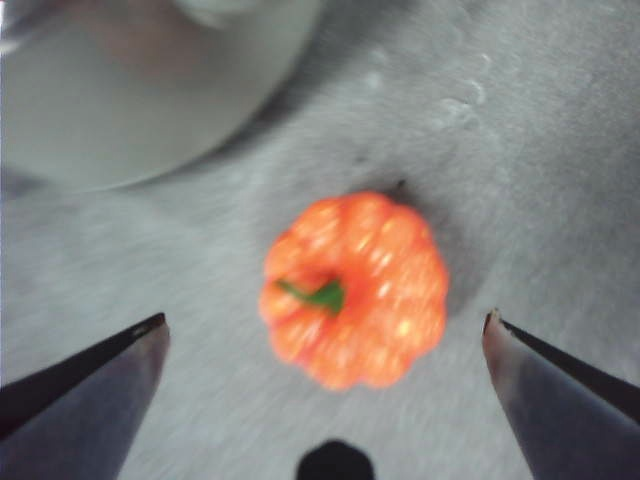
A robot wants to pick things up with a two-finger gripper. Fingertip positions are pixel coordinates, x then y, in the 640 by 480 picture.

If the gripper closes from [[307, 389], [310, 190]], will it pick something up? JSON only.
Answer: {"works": true}

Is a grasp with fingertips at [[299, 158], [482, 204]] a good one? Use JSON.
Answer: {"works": false, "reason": "slips"}

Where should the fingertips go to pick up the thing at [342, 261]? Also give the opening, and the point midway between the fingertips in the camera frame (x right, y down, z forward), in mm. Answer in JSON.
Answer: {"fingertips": [[306, 200], [406, 378]], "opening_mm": 90, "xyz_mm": [12, 22, 201]}

